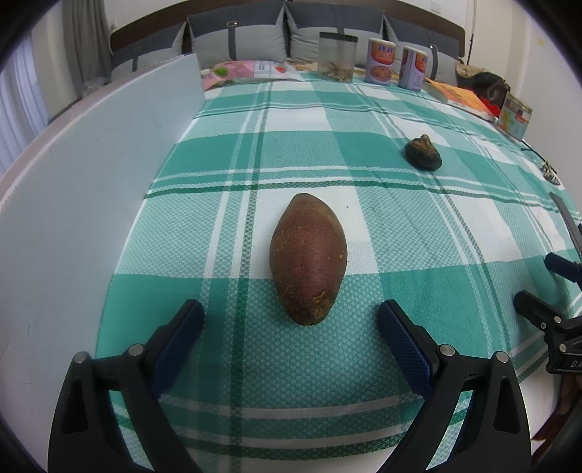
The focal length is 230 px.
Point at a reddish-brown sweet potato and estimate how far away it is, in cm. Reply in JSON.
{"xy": [308, 259], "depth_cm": 9.7}
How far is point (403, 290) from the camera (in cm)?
11.6
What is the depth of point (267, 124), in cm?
24.3
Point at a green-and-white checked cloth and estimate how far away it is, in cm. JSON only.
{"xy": [382, 116], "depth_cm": 26.6}
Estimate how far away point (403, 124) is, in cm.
25.6
